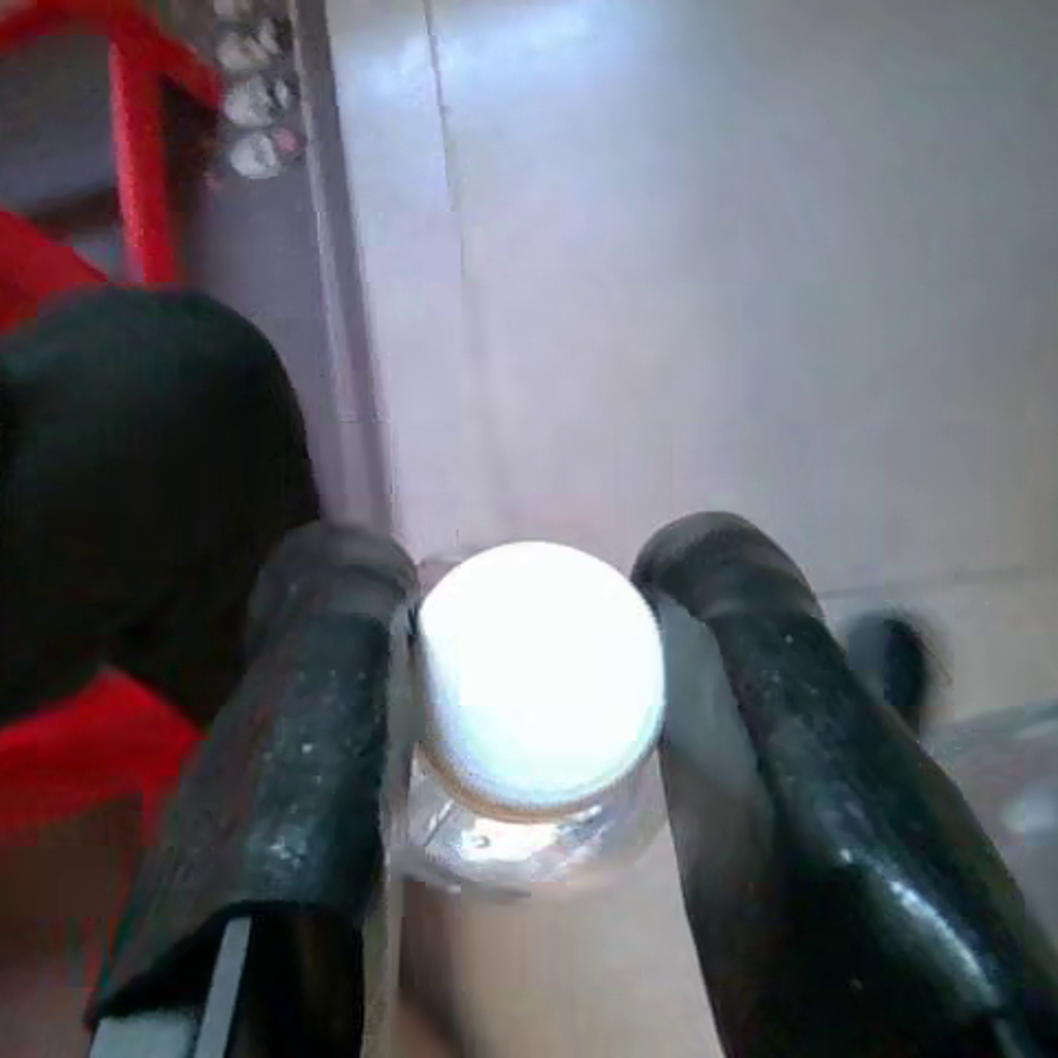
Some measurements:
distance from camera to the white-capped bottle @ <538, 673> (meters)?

About 0.086 meters.

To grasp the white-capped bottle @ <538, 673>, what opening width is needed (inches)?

About 0.9 inches.

